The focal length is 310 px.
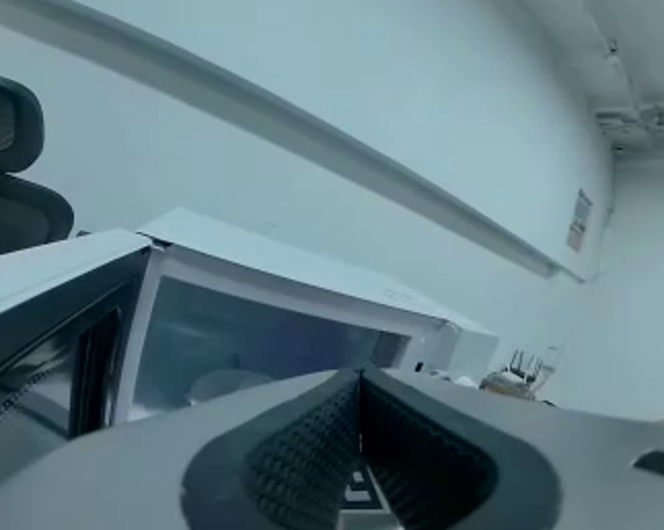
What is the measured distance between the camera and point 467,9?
134.9cm

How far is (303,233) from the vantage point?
4.814 feet

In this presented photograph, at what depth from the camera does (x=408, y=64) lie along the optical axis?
4.267ft

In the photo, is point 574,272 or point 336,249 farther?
point 574,272

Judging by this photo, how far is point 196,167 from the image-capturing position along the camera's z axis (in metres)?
1.197

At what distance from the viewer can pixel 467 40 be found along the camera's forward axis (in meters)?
1.405

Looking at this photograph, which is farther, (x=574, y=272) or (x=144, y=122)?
(x=574, y=272)

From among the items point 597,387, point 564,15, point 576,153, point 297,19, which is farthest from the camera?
point 597,387

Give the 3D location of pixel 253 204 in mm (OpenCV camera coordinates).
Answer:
(-348, -263, 1338)

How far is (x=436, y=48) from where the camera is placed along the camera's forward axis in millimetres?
1340

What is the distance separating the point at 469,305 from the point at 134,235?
221.7 centimetres

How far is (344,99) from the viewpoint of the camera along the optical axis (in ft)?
4.015

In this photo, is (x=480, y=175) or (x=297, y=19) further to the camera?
(x=480, y=175)

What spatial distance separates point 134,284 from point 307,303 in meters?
0.156

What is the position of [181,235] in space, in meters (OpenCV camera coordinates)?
(-0.149, -0.027, 0.293)

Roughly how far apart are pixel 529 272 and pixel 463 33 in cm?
194.7

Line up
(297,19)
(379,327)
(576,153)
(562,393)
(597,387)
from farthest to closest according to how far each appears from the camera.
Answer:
1. (562,393)
2. (597,387)
3. (576,153)
4. (297,19)
5. (379,327)

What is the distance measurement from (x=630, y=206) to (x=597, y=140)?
0.878 m

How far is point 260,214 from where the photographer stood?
1.361 meters

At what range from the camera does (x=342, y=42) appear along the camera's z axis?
1146 millimetres

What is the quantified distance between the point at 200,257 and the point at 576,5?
2.734 m

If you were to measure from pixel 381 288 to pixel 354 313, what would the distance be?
11.0 centimetres

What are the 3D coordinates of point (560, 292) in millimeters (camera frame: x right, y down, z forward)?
(2298, 344, 2707)
